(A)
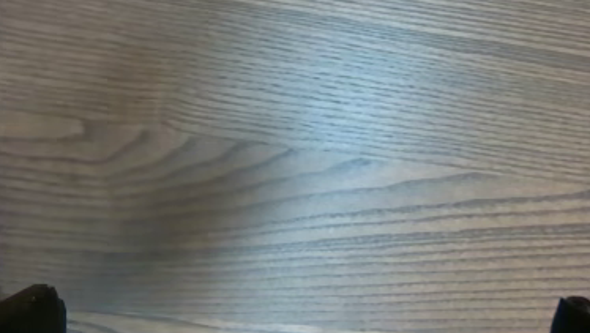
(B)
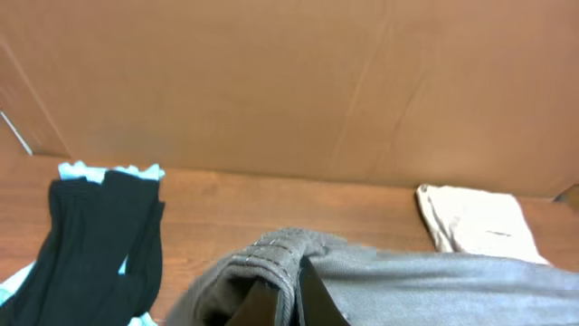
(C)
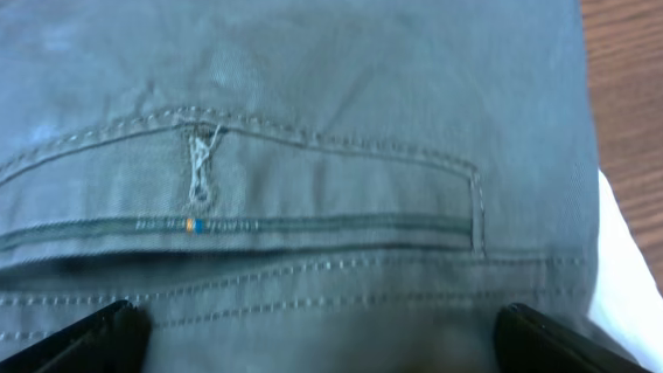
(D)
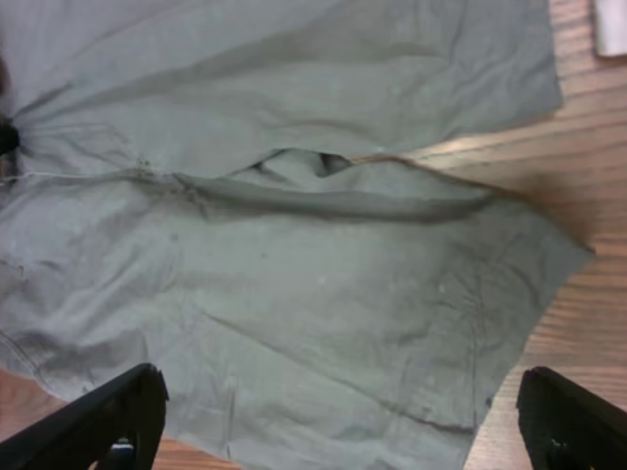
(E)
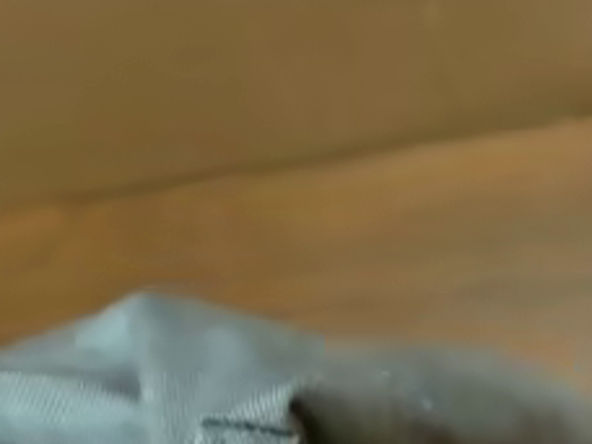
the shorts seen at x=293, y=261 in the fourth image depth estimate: 31 centimetres
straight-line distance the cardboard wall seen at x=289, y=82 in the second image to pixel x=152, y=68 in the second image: 27 centimetres
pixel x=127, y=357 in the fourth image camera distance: 41 centimetres
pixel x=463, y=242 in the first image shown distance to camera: 36 centimetres
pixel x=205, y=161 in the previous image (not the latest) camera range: 33 centimetres
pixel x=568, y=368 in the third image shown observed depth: 7 centimetres
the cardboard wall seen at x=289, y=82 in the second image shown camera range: 61 centimetres
